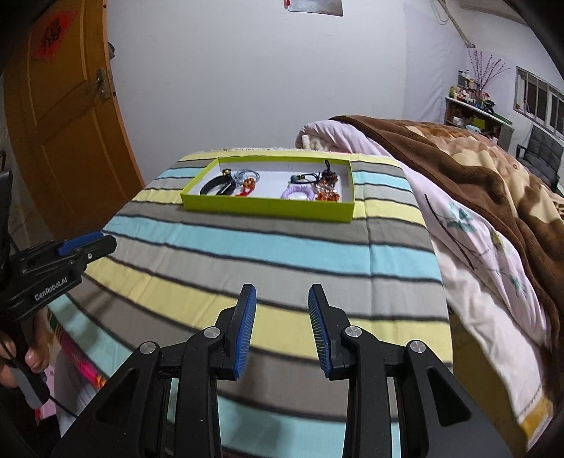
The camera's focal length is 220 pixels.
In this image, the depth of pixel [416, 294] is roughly 0.200 m.
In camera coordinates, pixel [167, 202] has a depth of 0.385 m.
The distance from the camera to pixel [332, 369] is 0.063 m.
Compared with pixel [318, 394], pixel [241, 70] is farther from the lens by 0.868 m.
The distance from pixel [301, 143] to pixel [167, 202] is 0.619 m.
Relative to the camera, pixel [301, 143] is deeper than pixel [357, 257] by 0.571 m.
